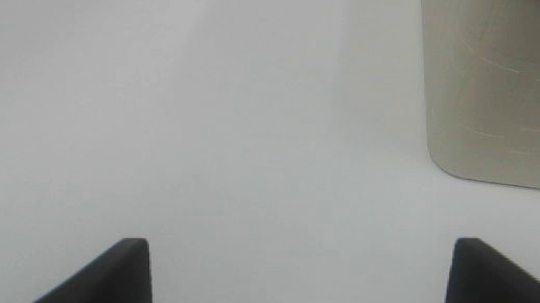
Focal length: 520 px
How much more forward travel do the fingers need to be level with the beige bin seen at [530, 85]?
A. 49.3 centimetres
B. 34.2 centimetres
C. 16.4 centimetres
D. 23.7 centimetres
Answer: D
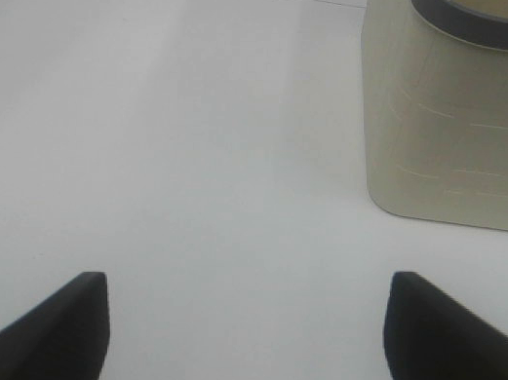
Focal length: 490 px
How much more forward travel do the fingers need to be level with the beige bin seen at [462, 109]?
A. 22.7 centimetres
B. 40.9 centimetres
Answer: A
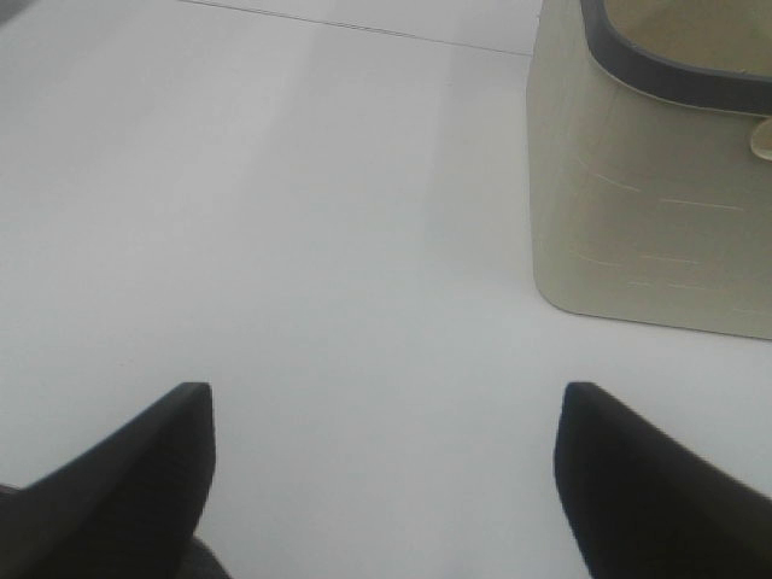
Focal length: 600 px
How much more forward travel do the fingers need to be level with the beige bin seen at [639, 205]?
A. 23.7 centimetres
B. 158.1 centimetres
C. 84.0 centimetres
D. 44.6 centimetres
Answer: A
